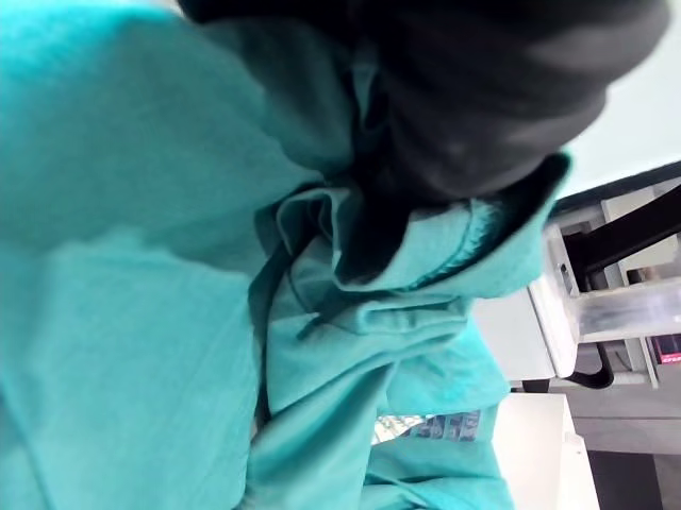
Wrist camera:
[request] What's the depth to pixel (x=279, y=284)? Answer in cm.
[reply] about 8.9cm
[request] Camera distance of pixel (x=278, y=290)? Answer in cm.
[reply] about 8.9cm
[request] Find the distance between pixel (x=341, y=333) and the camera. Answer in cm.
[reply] about 8.3cm
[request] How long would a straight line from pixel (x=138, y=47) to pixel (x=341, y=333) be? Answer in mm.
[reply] about 83mm
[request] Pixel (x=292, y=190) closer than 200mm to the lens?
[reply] yep
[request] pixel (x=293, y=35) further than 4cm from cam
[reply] yep
